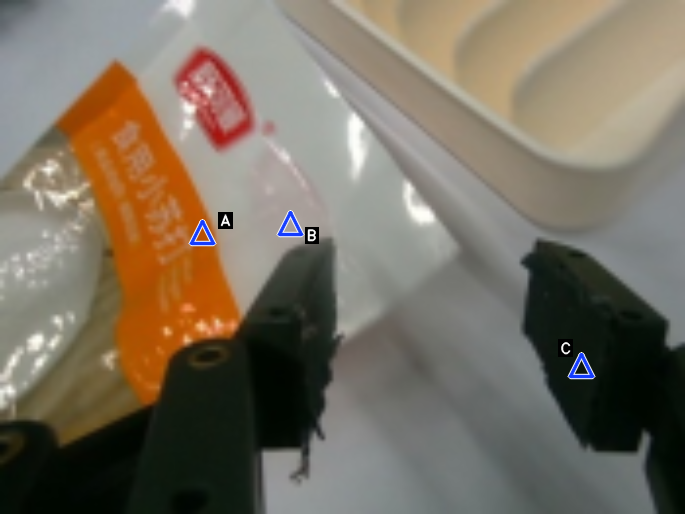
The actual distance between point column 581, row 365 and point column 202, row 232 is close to thirteen centimetres.
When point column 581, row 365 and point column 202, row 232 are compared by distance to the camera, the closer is point column 581, row 365.
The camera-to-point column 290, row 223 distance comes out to sixteen centimetres.
